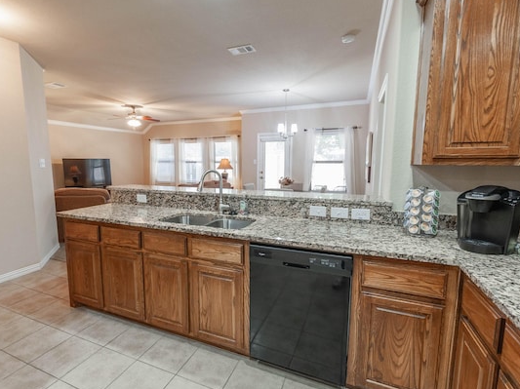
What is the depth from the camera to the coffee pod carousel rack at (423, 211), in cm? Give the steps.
Edges: (421, 187), (421, 235)
Physical size across the view ≈ 29.1 cm
Size in the image = 235 - 187 = 48 px
Focal length ≈ 270 px
Distance = focal length · physical size / size in the image = 270 · 29.1 / 48 = 163.7 cm
